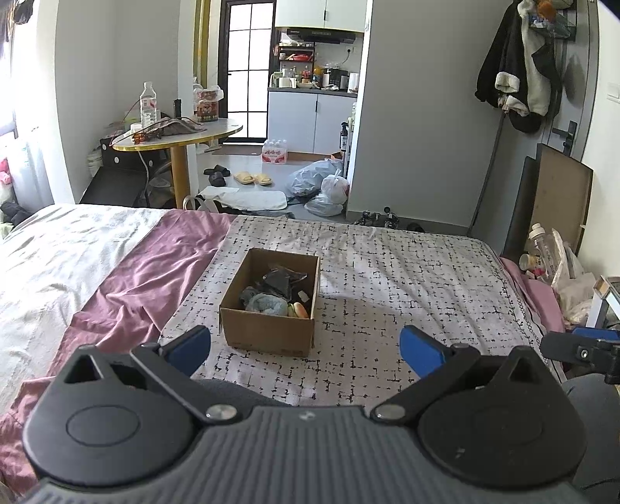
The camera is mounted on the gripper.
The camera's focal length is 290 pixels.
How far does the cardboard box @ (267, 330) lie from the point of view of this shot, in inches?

17.6 inches

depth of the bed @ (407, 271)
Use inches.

28.3 inches

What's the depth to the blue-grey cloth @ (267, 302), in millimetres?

496 millimetres

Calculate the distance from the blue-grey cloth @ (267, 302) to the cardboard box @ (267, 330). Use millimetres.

61 millimetres

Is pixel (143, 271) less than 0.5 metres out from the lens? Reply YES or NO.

NO

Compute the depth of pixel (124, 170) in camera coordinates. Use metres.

1.252 metres

